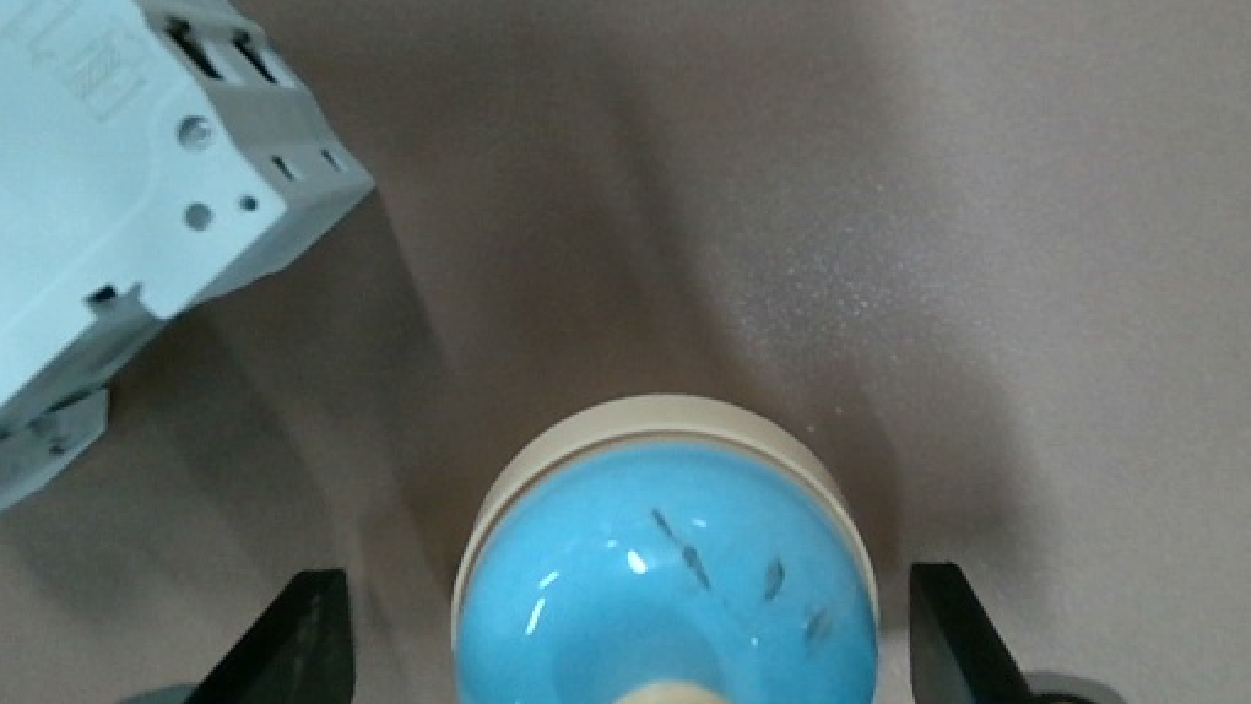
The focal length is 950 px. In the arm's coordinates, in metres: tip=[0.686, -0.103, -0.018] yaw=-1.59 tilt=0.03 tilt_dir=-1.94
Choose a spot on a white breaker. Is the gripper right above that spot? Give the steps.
White breaker: pixel (50, 187)
Going straight down, the gripper lands at: (629, 582)
Error right in the image ≈ -0.062 m
Error up in the image ≈ 0.073 m
Image right, in the arm's axes = (cos(yaw), sin(yaw)) = (cos(-1.59), sin(-1.59)) = (-0.019, -1.000)
Image up, in the arm's axes = (-sin(yaw), cos(yaw)) = (1.000, -0.019)
Move = error right * image right + error up * image up = -0.062 * (-0.019, -1.000) + 0.073 * (1.000, -0.019) = (0.074, 0.061) m
Goal = tip + move = (0.686, -0.103) + (0.074, 0.061) = (0.760, -0.042) m
Length of the move = sqrt(0.074^2 + 0.061^2) = 0.096 m
Lined up (within 0.02 m)? 0.096 >= 0.02, so no
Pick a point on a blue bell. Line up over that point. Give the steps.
Blue bell: pixel (665, 614)
Going straight down, the gripper lands at: (629, 582)
Error right in the image ≈ 0.006 m
Error up in the image ≈ 0.020 m (measured parallel to the ground, though from here the point appears below the landing spot)
Image right, in the arm's axes = (cos(yaw), sin(yaw)) = (cos(-1.59), sin(-1.59)) = (-0.019, -1.000)
Image up, in the arm's axes = (-sin(yaw), cos(yaw)) = (1.000, -0.019)
Move = error right * image right + error up * image up = 0.006 * (-0.019, -1.000) + 0.020 * (1.000, -0.019) = (0.020, -0.006) m
Goal = tip + move = (0.686, -0.103) + (0.020, -0.006) = (0.706, -0.109) m
Length of the move = sqrt(0.020^2 + (-0.006)^2) = 0.021 m
Lined up before moving (within 0.02 m)? 0.021 >= 0.02, so no
